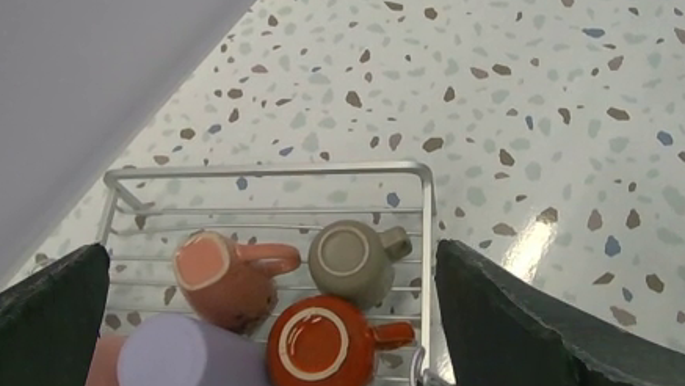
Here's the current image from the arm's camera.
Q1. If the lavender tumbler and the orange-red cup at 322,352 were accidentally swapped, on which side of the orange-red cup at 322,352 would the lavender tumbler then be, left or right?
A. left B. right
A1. B. right

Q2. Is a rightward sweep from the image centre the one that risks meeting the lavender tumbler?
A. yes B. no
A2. B. no

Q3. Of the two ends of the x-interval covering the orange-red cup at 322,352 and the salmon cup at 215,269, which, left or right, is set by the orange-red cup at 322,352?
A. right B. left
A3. A. right

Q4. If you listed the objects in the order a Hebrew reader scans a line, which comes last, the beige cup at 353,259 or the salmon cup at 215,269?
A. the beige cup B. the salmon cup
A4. B. the salmon cup

